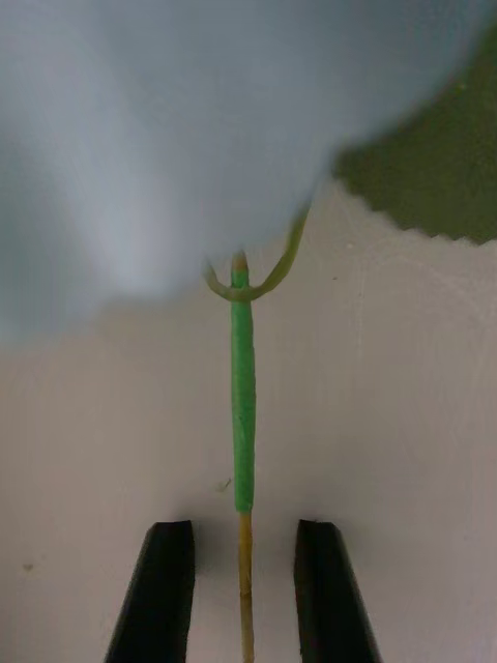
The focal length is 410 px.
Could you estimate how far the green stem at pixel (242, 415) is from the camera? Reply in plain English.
Maybe 10.0 cm.

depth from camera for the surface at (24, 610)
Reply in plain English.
Its depth is about 10.9 cm.

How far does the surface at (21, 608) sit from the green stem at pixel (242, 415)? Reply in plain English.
About 8.2 cm, straight-line.

